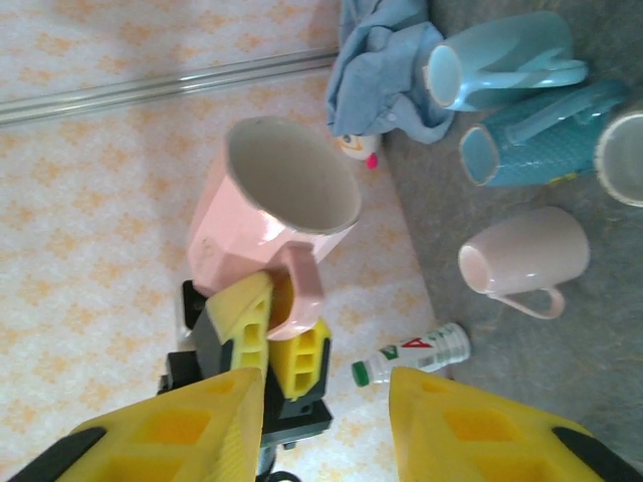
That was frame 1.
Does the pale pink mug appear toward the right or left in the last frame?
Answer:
Right.
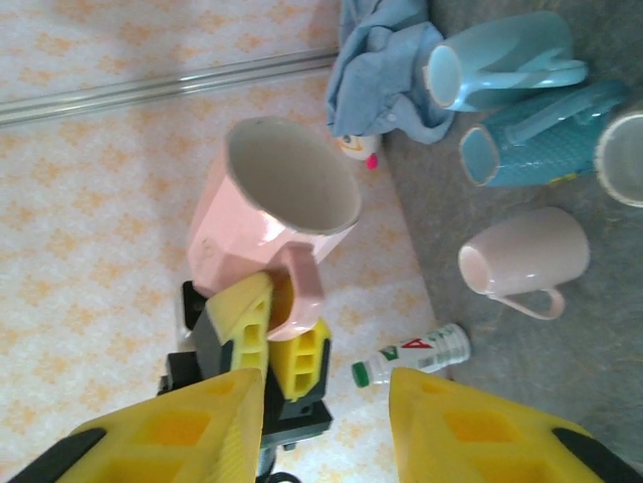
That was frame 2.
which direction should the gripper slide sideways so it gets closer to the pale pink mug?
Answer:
Right.
